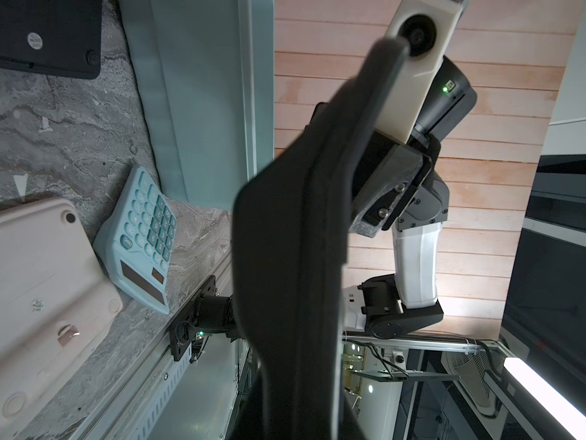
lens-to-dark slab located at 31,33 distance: 163 millimetres
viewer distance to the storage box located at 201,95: 279 millimetres
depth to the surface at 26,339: 173 millimetres
